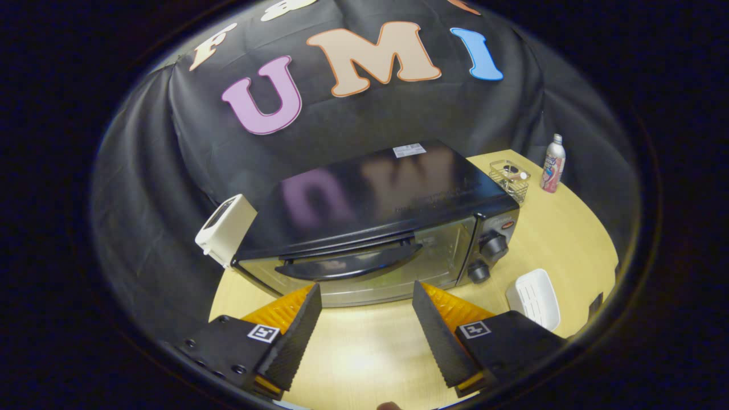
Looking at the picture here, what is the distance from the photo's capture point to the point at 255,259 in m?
0.18

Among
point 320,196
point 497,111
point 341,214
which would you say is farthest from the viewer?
point 497,111

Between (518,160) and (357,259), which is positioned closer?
(357,259)

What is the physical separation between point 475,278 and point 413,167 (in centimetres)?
19.6

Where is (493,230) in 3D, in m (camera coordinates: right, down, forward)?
(0.122, 0.021, 0.154)

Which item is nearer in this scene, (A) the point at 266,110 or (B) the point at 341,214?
(B) the point at 341,214

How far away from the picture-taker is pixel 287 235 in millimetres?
198

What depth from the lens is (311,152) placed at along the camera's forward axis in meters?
0.63

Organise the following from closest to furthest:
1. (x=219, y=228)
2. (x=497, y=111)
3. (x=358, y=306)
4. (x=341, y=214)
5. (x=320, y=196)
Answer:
1. (x=341, y=214)
2. (x=320, y=196)
3. (x=358, y=306)
4. (x=219, y=228)
5. (x=497, y=111)

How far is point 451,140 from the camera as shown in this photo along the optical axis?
0.59 meters

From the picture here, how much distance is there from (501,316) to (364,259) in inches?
4.69

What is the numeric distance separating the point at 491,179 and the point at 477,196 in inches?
1.60

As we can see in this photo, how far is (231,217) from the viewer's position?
44.4cm

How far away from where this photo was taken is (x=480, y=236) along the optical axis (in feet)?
0.52

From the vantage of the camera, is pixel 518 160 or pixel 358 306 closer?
pixel 358 306

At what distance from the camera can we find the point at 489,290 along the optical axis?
0.24 meters

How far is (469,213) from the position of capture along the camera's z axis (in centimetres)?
14.8

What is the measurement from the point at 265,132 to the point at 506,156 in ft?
2.99

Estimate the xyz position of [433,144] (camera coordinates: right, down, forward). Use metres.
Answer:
(0.112, -0.135, 0.292)

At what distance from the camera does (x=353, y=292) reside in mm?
235

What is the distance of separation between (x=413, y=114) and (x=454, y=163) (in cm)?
43.0

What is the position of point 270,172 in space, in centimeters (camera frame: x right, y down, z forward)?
(-41.1, -19.0, 68.9)

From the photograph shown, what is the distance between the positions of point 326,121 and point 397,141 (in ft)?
0.84
